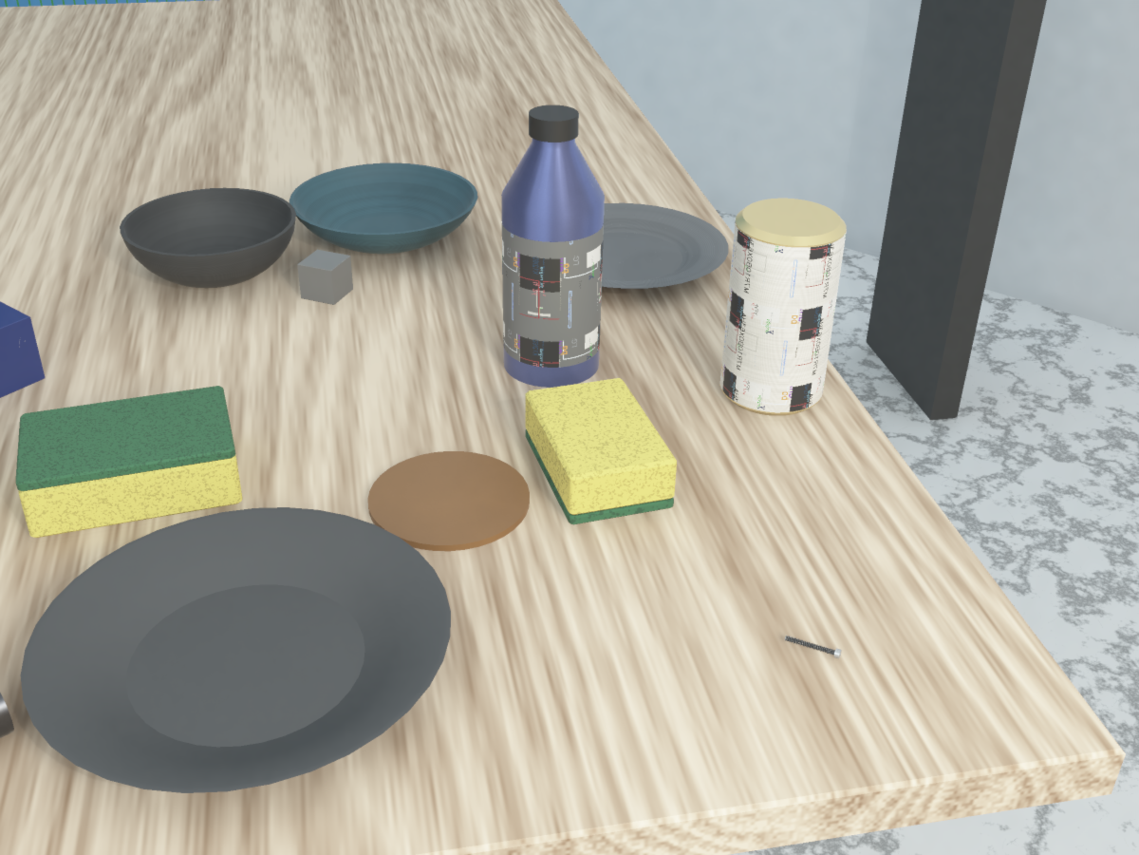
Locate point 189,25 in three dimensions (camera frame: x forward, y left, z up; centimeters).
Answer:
(152.9, 46.4, 49.0)

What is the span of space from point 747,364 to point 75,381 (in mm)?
432

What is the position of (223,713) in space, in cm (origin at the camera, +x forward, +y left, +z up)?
(56.2, 15.5, -12.8)

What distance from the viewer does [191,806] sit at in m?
0.523

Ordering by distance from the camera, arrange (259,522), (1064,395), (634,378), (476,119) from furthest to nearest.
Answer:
(1064,395) > (476,119) > (634,378) > (259,522)

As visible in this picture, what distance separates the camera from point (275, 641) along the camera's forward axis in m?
0.602

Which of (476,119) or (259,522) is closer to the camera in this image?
(259,522)

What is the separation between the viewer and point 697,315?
90.3cm

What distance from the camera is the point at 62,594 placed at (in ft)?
1.972

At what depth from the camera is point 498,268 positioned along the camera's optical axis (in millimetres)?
965

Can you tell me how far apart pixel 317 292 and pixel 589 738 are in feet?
1.519

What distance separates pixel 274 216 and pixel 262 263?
0.251 ft

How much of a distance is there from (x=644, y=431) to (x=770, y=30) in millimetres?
2681

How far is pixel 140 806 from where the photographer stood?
0.523m

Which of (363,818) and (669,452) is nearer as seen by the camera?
(363,818)

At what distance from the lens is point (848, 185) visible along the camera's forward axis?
10.511 ft

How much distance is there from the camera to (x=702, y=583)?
65.0 cm
